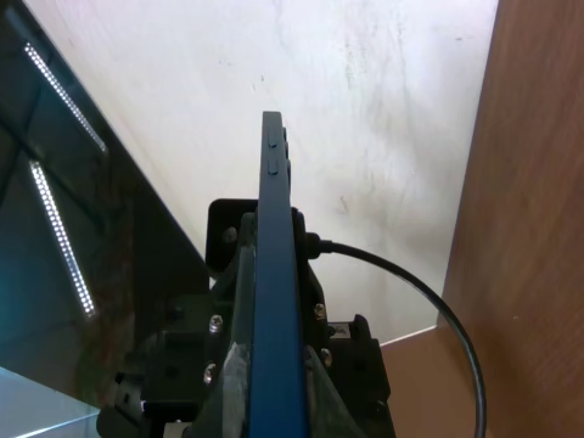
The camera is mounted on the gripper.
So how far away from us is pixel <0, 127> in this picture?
approx. 6.5 ft

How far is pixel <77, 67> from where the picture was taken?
approx. 1.0 ft

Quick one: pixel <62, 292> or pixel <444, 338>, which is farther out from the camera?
pixel <62, 292>

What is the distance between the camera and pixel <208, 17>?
approx. 1.0 ft

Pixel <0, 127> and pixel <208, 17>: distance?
approx. 7.3 ft

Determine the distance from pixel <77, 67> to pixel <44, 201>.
approx. 6.8 ft

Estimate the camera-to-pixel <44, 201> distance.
approx. 6.8 ft

